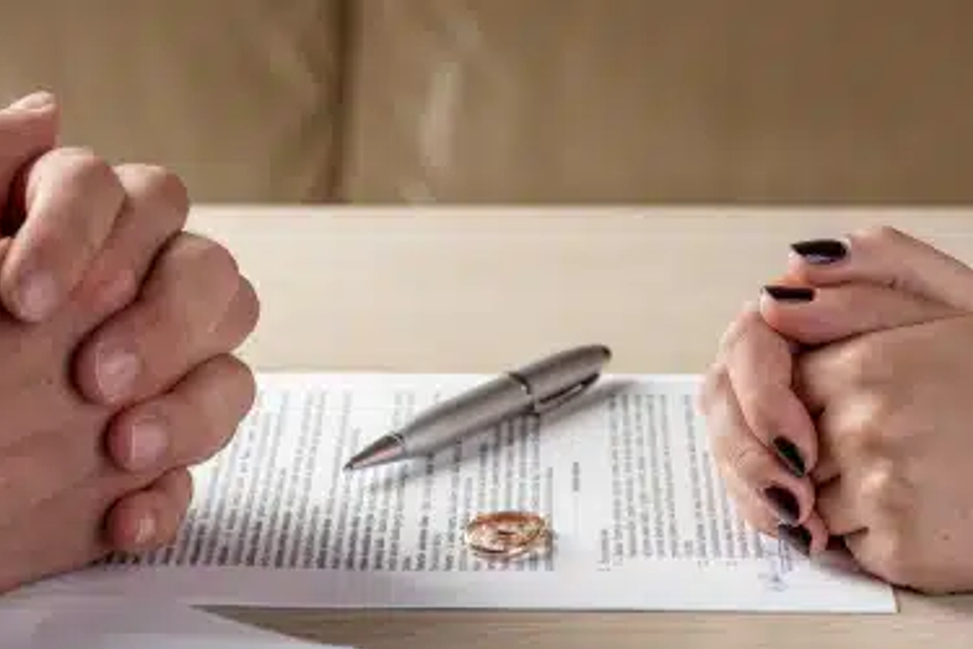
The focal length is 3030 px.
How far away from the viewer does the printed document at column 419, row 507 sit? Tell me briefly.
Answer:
Roughly 0.879 metres.
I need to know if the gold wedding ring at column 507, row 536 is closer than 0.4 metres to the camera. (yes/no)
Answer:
no
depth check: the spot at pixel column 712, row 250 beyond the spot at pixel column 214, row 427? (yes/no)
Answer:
yes
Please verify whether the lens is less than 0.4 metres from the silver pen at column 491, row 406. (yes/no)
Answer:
no
